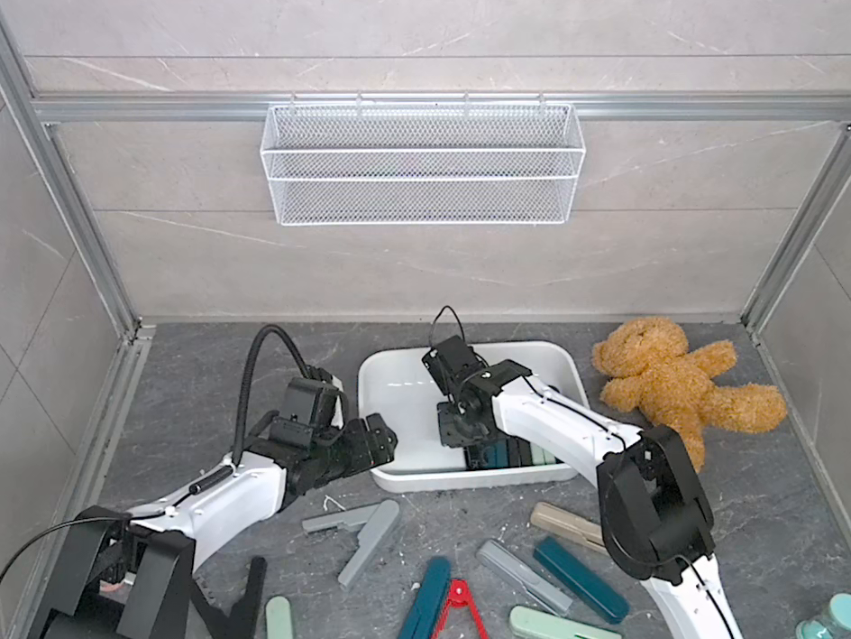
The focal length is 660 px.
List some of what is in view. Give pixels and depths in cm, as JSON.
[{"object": "grey closed pliers", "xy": [538, 585], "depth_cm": 87.4}, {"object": "grey open pliers", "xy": [372, 523], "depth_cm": 94.8}, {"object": "green sand timer", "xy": [846, 611], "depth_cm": 79.3}, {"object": "brown teddy bear", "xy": [649, 362], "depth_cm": 107.7}, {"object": "red open pliers", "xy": [459, 595], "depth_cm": 87.5}]
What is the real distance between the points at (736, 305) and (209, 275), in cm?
99.6
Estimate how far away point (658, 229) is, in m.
1.123
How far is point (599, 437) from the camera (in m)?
0.656
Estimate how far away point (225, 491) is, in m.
0.589
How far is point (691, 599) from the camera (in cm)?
63.2
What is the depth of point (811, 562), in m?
0.936
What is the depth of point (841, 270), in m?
1.052
